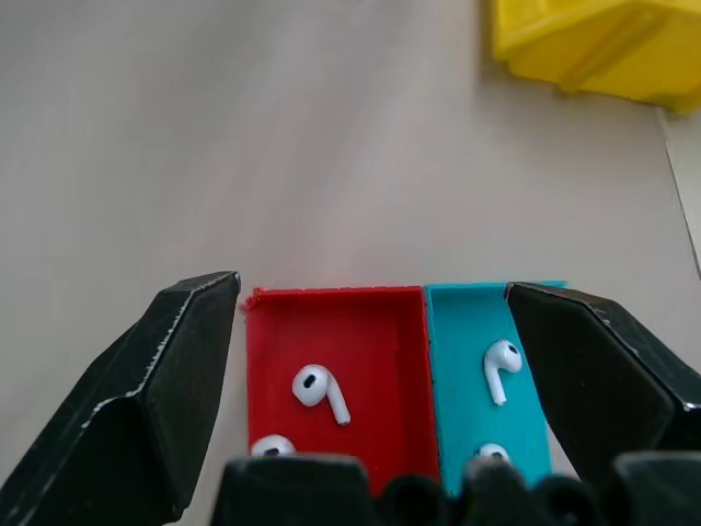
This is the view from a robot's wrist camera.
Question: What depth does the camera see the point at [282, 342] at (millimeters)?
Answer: The camera is 186 millimeters from the point at [282, 342].

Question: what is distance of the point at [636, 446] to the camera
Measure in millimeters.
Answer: Maybe 63 millimeters.

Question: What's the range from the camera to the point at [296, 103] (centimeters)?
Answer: I'd estimate 22.1 centimeters.

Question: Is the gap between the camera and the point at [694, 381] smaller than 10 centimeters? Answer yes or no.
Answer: yes

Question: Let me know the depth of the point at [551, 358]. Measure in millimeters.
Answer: It's 84 millimeters away.

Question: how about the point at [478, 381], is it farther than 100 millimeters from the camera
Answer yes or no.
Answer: yes

